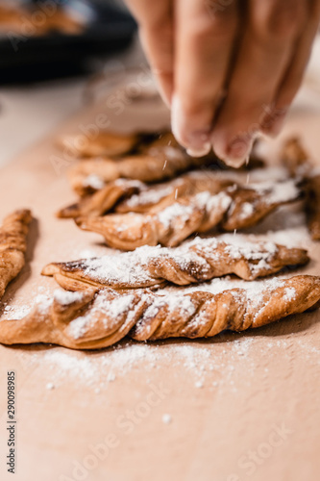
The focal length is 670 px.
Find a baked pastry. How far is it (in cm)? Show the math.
Position in the image: (177, 265)
Opposite edges: (44, 274), (306, 253)
Span in the image = √((306 - 44)² + (274 - 253)²) = 263 px
True span ≈ 14.5 cm
Distance = focal length × true span / span in the image = 670 × 14.5 / 263 = 36.9 cm
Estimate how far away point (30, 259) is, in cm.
39.7
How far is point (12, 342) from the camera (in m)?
0.339
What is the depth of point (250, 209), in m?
0.416
